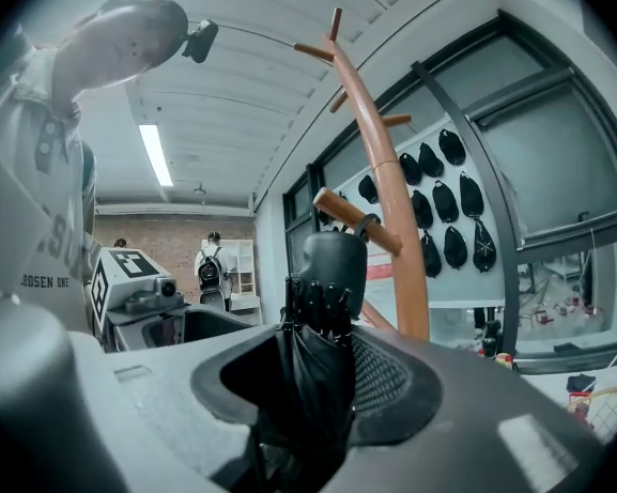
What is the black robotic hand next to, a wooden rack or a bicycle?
A wooden rack
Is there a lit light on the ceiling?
Yes, a long white light is on overhead.
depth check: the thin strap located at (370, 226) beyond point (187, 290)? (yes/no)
No
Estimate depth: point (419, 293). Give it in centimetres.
12.3
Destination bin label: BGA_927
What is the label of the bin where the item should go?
BGA_927
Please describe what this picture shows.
A wide-angle view of a room shows a black robotic hand near a wooden stand with pegs, with dark caps hanging on a white panel and a person with a backpack in the background.
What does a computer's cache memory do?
It keeps frequently used data close to the processor so it can be reached quickly.
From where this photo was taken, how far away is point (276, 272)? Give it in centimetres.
257.9
